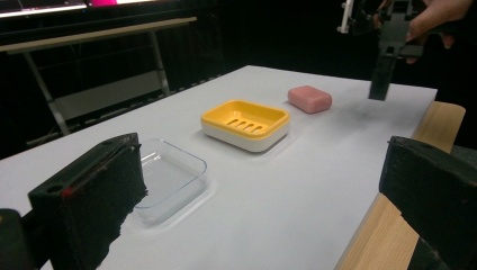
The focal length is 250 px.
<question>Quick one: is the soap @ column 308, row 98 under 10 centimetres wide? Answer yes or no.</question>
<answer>Yes</answer>
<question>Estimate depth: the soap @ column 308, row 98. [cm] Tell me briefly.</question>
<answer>Looks like 44.9 centimetres.</answer>
